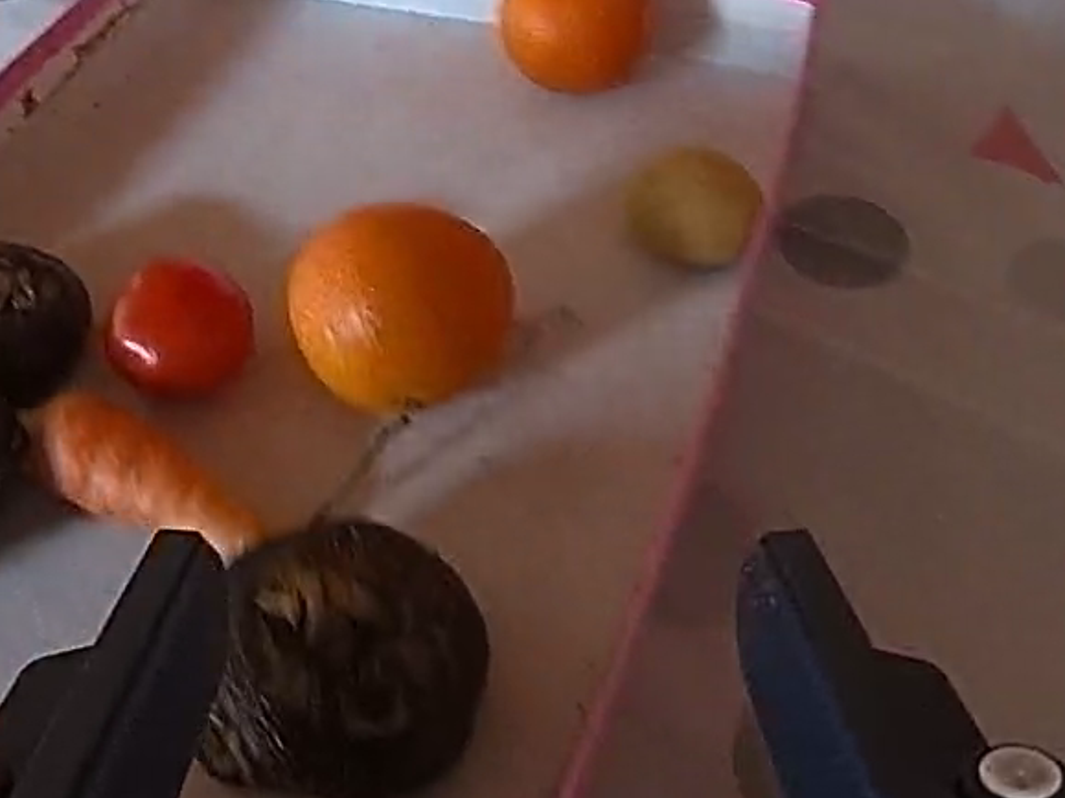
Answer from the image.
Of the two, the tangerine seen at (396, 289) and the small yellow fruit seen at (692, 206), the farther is the small yellow fruit.
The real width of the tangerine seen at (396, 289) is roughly 0.04 metres.
